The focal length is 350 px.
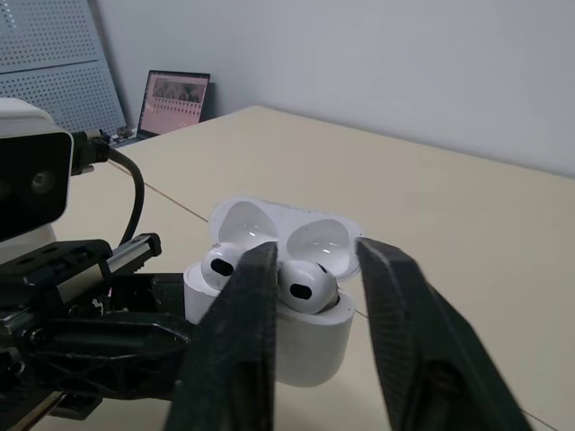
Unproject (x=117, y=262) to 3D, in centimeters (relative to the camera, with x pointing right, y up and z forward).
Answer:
(-7.2, -2.0, 14.5)

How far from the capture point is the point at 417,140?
2.147 ft

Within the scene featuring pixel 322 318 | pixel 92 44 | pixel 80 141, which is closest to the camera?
pixel 322 318

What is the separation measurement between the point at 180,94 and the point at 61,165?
3.109 ft

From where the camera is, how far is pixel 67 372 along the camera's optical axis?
0.099 metres

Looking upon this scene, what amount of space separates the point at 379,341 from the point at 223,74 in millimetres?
953

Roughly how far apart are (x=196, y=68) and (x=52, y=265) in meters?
0.978

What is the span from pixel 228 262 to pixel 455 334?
2.54 inches

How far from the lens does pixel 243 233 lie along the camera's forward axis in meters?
0.118

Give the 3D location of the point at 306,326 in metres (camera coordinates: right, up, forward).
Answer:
(0.005, -0.030, 0.093)

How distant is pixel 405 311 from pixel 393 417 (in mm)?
24

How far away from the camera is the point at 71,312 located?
0.384 feet

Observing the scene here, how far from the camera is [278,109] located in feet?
2.801

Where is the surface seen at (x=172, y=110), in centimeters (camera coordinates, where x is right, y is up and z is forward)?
(-33.9, 30.4, 100.6)

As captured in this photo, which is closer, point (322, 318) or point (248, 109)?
point (322, 318)

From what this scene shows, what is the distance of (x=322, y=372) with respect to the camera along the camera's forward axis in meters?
0.103

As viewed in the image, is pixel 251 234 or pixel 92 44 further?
pixel 92 44

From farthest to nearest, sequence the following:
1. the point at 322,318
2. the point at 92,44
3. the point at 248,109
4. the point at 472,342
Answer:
the point at 92,44 → the point at 248,109 → the point at 322,318 → the point at 472,342

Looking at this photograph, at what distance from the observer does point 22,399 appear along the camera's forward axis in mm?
104

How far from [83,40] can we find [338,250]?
1426 mm

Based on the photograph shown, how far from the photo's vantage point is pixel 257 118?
810mm

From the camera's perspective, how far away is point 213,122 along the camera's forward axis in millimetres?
805

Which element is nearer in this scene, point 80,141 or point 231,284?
point 231,284
